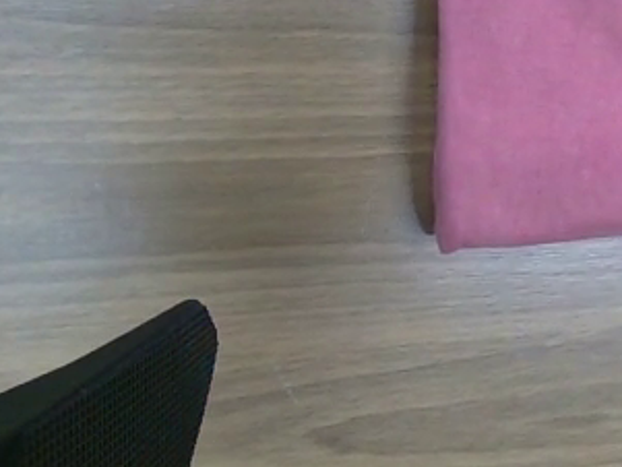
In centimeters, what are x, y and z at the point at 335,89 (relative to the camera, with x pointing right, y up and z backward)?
(0.7, 3.6, -20.2)

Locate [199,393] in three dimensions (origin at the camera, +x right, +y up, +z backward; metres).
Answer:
(-0.019, -0.029, -0.150)

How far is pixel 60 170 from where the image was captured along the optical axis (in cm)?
20.4

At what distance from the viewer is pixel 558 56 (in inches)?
7.58

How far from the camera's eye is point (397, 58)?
0.201 m

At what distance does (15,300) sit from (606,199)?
0.150m

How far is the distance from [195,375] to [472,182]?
8.8 centimetres

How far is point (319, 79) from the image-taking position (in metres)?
0.201

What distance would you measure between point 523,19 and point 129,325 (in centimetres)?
12.5

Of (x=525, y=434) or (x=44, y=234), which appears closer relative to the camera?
(x=44, y=234)

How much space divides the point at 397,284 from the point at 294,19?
74 millimetres

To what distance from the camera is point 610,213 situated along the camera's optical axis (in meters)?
0.203

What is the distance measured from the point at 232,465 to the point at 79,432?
133 mm

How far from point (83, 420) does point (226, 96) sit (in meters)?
0.110

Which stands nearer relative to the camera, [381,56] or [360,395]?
[381,56]

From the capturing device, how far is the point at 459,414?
23.4cm

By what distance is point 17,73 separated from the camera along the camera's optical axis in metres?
0.196

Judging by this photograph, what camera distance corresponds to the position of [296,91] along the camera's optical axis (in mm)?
202

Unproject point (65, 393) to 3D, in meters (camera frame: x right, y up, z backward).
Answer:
(-0.030, -0.020, -0.106)

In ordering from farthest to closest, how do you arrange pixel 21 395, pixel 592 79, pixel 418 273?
pixel 418 273
pixel 592 79
pixel 21 395

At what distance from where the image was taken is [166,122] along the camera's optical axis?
20.2 centimetres

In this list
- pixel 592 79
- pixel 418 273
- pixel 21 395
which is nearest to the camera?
pixel 21 395

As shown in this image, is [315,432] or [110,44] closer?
[110,44]
